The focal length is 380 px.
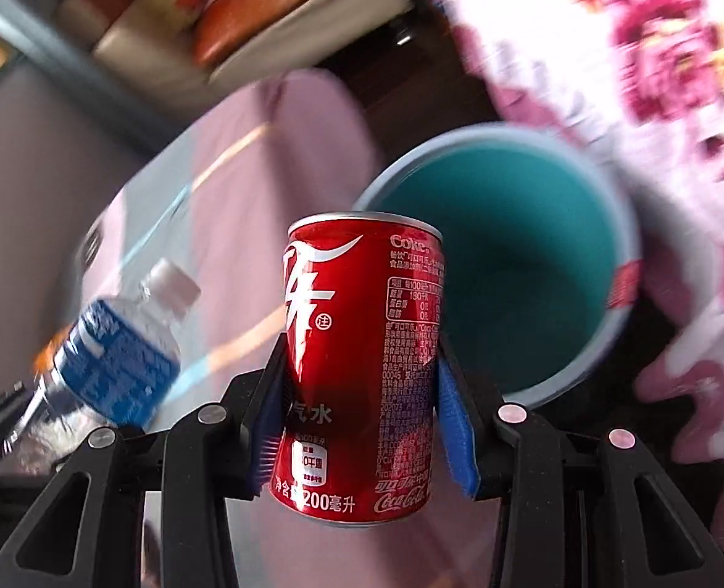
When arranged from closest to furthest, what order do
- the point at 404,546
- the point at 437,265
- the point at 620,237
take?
the point at 437,265, the point at 404,546, the point at 620,237

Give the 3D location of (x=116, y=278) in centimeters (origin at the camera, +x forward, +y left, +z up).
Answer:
(41.2, 31.3, 1.1)

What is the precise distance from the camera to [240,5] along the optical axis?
855mm

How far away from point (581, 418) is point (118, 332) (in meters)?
0.484

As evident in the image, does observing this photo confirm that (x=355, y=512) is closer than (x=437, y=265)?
Yes

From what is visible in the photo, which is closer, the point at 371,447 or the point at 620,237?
the point at 371,447

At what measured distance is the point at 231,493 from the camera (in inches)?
2.81

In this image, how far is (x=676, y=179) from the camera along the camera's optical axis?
21.3cm

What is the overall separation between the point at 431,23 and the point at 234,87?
71.4 cm

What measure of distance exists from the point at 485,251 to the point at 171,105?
41.58 inches

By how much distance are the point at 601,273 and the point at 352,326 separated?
303mm

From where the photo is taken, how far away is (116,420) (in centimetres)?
16.7

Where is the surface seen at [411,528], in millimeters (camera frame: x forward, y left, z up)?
(204, -30, -148)

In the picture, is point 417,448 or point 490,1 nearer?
point 417,448

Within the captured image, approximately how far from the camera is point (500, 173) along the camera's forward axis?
1.085 ft

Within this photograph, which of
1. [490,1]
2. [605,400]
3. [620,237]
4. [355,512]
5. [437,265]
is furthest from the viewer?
[605,400]

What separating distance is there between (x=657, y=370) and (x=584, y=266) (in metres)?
0.142

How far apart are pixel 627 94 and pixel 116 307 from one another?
361mm

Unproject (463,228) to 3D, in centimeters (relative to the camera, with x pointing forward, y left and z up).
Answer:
(40.8, -11.4, 7.1)

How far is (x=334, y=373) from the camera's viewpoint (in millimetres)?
102

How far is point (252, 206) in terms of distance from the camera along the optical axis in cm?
31.3

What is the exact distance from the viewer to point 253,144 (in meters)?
0.350

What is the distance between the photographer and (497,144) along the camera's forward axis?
30.1 cm
